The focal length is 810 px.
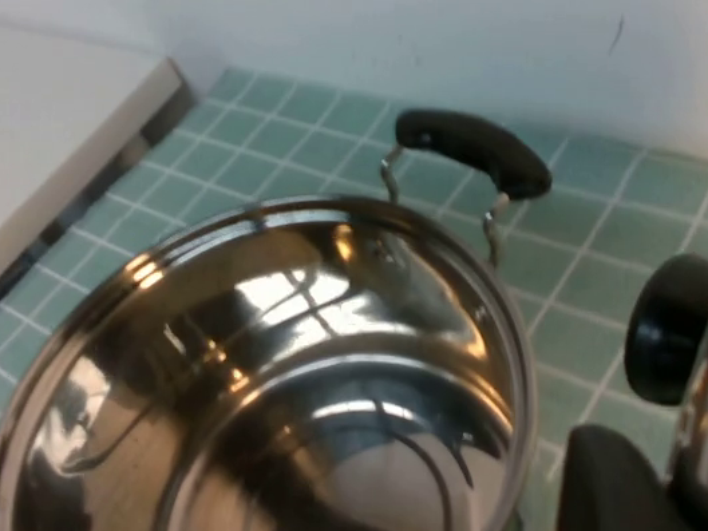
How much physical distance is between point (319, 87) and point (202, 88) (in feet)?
0.58

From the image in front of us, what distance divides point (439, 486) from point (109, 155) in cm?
52.2

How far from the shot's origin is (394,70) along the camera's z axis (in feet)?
2.11

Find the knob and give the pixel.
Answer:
(676, 329)

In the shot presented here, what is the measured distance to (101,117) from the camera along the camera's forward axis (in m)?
0.80

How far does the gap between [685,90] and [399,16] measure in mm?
202

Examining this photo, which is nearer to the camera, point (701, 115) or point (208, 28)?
point (701, 115)

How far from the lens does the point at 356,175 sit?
2.089 feet

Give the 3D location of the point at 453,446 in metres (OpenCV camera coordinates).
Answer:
(0.054, 0.099, 0.449)

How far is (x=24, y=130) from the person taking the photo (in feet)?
2.70

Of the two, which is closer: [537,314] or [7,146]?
[537,314]

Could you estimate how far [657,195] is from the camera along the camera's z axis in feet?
1.79

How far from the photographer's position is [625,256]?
520 mm

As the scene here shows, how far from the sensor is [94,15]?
84.2 centimetres

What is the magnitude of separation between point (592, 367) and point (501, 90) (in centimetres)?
22.3

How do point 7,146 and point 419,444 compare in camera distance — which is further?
point 7,146

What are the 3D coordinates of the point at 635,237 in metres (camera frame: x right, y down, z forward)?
(0.179, -0.018, 0.527)

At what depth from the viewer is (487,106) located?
61.7cm
